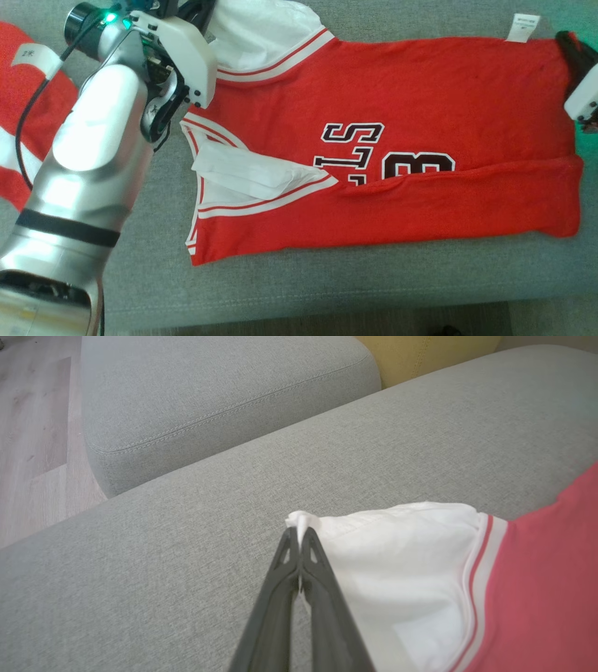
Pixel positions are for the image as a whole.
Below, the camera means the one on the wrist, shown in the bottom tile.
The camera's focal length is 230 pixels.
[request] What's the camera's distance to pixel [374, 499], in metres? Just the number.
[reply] 0.180
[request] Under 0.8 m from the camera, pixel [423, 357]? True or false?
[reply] true
